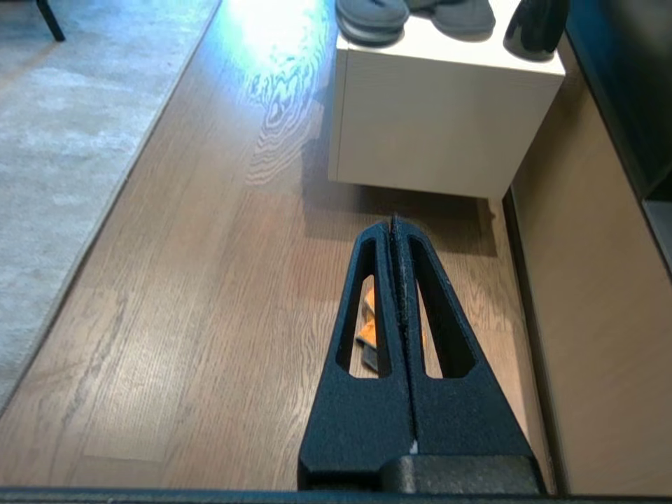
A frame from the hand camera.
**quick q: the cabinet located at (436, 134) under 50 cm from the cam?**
nope

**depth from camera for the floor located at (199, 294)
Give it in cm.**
89.1 cm

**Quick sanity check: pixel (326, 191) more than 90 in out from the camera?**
nope

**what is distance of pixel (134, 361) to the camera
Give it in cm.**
80.2 cm

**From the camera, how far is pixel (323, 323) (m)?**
0.873 m

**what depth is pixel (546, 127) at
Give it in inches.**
35.1 in

